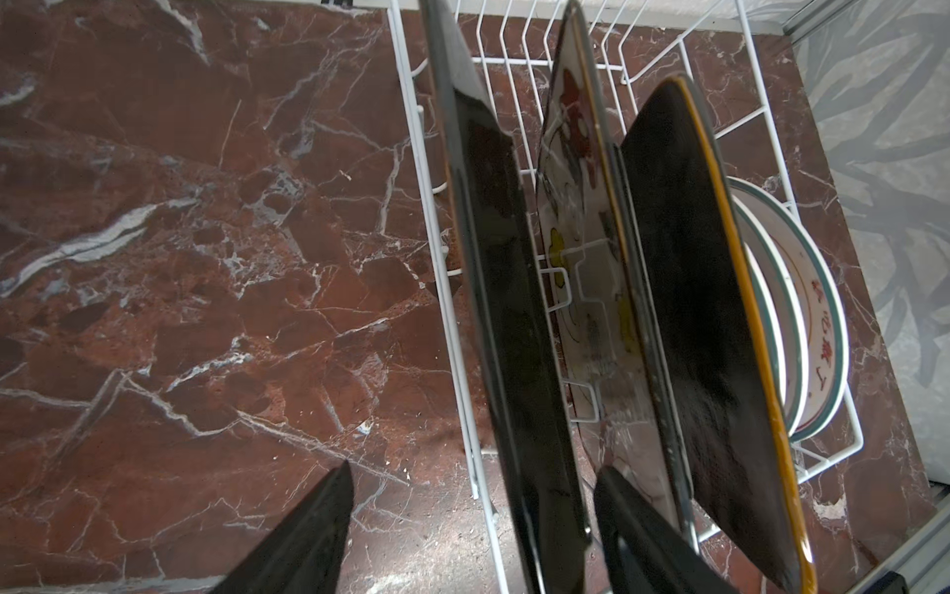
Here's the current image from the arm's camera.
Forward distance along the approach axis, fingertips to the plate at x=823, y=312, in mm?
110
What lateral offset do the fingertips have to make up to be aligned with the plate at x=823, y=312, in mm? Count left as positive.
-211
